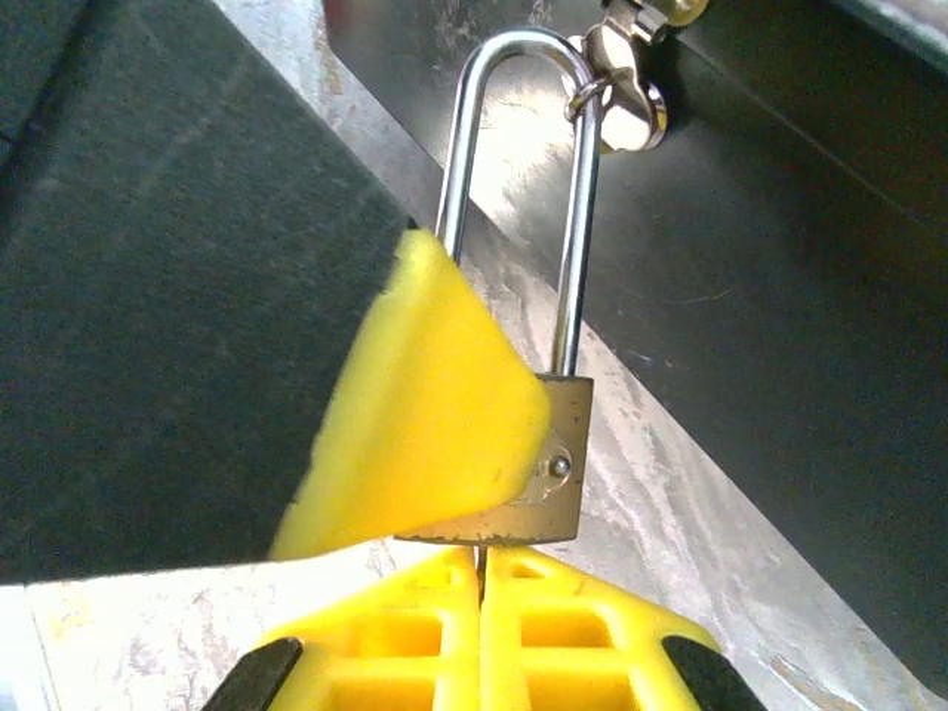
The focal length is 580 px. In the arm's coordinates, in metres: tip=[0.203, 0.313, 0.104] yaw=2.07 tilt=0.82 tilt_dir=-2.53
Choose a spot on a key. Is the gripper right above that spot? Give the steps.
Key: at (479, 560)
Spot straight below the gripper: (518, 576)
Error right in the picture ≈ 0.001 m
Error up in the picture ≈ 0.002 m
Picture right, in the arm's axes = (cos(yaw), sin(yaw)) = (cos(2.07), sin(2.07)) = (-0.479, 0.878)
Picture up, in the arm's axes = (-sin(yaw), cos(yaw)) = (-0.878, -0.479)
Move = error right · picture right + error up · picture up = 0.001 · (-0.479, 0.878) + 0.002 · (-0.878, -0.479) = (-0.002, 0.000) m
New position = tip + move = (0.203, 0.313) + (-0.002, 0.000) = (0.201, 0.313) m
Distance to move = √((-0.002)² + 0.000²) = 0.002 m
Lined up (within 0.02 m)? 0.002 < 0.02, so yes
